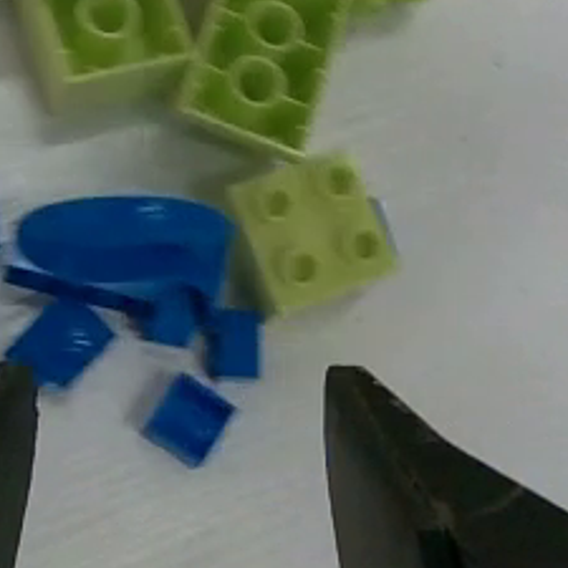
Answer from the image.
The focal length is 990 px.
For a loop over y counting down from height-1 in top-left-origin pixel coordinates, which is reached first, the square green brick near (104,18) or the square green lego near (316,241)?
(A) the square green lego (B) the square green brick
(A) the square green lego
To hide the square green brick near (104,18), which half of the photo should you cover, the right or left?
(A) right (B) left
(B) left
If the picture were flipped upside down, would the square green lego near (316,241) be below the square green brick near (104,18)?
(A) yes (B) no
(B) no
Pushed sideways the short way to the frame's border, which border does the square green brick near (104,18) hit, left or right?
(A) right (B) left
(B) left
